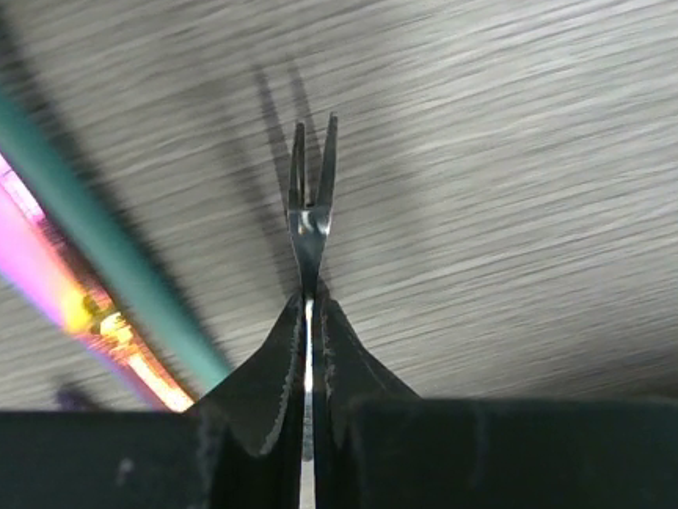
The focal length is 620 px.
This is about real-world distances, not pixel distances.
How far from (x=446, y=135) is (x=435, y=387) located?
0.084 meters

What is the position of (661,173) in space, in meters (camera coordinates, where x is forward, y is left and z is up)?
(0.136, -0.071, 0.018)

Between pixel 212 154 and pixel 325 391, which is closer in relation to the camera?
pixel 325 391

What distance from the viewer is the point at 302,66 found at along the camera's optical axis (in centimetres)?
10.9

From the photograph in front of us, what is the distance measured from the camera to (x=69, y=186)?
0.383ft

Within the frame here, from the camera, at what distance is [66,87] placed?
10.7 centimetres

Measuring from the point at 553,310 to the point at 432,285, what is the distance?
0.118 feet

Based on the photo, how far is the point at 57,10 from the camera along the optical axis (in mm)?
98

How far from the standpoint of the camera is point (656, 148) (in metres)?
0.131

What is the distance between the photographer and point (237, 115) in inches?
4.51

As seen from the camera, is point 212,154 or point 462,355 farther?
point 462,355

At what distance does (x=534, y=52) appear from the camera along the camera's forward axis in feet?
0.370

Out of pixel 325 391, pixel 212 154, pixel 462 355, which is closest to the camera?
pixel 325 391

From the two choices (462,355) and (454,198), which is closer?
(454,198)

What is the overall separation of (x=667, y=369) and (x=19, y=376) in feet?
0.600

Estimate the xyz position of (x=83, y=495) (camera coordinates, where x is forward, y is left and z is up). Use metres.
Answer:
(0.031, 0.013, -0.012)

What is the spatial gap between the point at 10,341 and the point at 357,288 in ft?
0.280

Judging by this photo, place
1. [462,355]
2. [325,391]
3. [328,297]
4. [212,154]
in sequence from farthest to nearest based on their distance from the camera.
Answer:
1. [462,355]
2. [328,297]
3. [212,154]
4. [325,391]

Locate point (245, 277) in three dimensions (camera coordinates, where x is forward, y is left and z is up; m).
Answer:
(0.142, 0.022, -0.005)

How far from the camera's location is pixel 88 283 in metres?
0.135

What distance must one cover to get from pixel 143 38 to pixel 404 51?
45 mm

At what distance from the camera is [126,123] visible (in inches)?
4.44
